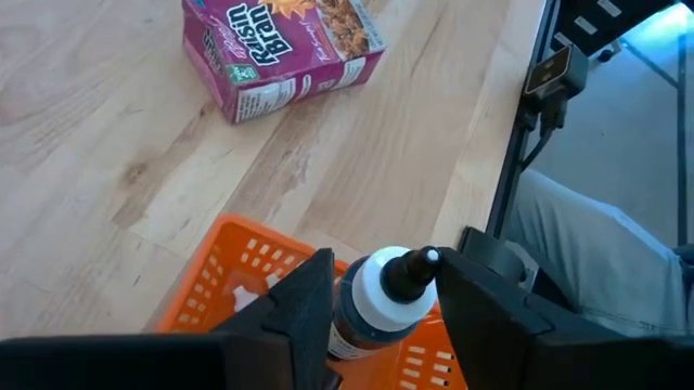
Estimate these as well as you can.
With the gripper at the image centre, which of its sides is less likely to bump the orange crate near (234, 284), right or left?
Right.

If the orange crate near (234, 284) swapped spots with whatever lies at the centre of the frame, would the orange crate near (234, 284) head left or right?
Right.

